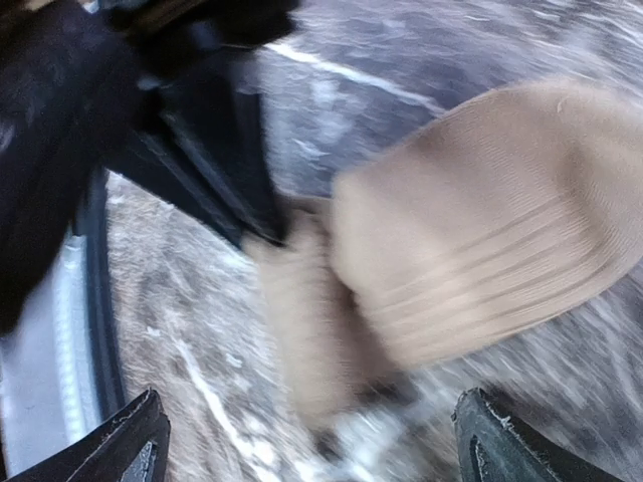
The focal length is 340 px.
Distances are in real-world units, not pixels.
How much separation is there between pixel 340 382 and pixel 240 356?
0.06 meters

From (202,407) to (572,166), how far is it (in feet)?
0.62

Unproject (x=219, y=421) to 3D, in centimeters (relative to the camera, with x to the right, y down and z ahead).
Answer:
(-4.4, 8.5, 14.4)

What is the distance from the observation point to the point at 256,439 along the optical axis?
131 millimetres

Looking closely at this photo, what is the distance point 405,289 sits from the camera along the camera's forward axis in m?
0.11

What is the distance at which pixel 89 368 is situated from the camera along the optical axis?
0.22 meters

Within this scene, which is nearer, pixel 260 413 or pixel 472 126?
pixel 472 126

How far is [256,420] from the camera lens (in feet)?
0.44

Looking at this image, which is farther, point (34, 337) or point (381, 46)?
point (34, 337)

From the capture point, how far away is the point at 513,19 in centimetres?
12.2

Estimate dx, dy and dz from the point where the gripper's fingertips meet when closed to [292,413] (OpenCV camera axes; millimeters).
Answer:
(-8, 17, 34)

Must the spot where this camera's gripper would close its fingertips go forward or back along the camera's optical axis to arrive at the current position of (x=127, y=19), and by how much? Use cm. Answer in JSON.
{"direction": "back", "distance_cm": 2.3}

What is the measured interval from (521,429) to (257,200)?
103mm

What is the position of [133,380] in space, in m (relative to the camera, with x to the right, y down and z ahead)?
(-0.114, 0.089, 0.188)

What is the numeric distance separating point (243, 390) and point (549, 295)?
128 mm

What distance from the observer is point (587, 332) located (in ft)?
0.27

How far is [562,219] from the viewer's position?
0.09 meters

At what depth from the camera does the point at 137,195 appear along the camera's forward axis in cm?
24.6

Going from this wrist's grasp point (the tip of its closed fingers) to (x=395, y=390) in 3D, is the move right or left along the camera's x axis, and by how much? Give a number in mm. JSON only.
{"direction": "right", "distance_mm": 29}

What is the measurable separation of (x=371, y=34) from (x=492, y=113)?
0.305 ft

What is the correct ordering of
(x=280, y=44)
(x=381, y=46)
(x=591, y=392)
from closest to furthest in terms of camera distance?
(x=591, y=392), (x=381, y=46), (x=280, y=44)

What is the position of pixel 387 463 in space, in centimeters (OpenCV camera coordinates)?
(2.7, 7.8, 10.2)

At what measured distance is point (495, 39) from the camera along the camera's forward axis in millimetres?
125

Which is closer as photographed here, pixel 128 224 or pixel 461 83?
pixel 461 83

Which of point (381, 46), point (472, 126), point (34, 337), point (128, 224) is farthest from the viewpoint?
point (34, 337)

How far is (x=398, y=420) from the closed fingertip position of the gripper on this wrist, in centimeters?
3.3

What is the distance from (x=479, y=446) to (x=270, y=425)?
85mm
